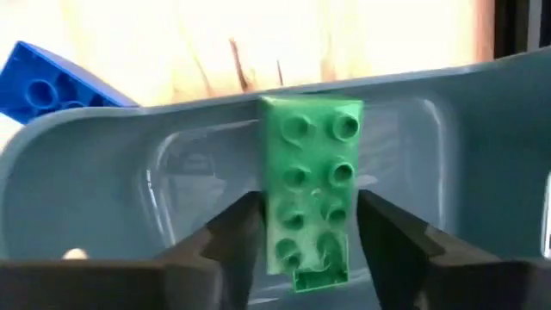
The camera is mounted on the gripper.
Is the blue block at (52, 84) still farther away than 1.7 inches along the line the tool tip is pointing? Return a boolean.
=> false
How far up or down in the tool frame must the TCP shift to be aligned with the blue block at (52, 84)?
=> 1.7 inches up
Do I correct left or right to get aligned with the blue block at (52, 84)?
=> left
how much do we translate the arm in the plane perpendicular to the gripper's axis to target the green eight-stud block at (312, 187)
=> 0.0 inches to the right, 0.5 inches up
